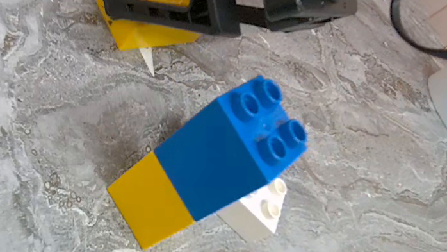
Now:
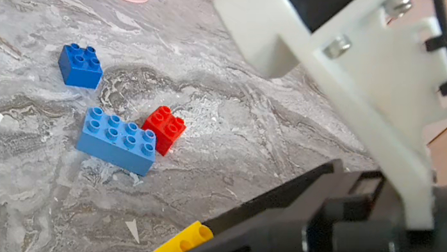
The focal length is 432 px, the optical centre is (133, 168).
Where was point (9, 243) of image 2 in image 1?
out of view
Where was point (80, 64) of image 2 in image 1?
out of view
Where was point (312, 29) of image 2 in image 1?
moved
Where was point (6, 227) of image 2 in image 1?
out of view
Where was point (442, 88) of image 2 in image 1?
moved
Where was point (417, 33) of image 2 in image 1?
moved
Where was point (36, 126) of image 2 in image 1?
out of view
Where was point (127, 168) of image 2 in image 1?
out of view
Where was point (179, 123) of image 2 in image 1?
out of view
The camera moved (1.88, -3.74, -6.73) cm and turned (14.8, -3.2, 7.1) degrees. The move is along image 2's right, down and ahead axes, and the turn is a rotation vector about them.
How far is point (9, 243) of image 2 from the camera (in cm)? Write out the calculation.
Match in image 1: out of view, so can't triangulate
Depth ≈ 26.8 cm
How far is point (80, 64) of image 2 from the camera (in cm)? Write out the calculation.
Match in image 1: out of view, so can't triangulate
Depth ≈ 37.5 cm
